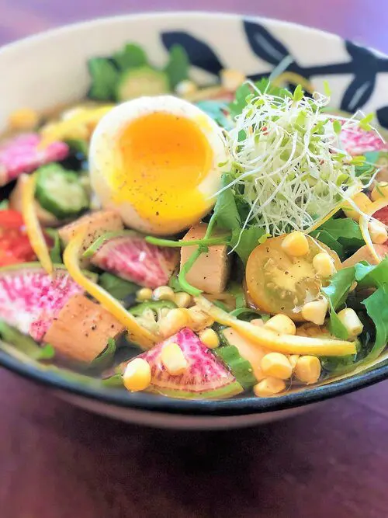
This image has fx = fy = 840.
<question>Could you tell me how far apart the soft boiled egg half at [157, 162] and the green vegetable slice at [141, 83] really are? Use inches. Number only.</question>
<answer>3</answer>
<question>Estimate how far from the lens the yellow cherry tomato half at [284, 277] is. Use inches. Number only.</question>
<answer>10</answer>
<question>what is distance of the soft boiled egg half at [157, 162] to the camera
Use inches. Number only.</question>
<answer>12</answer>
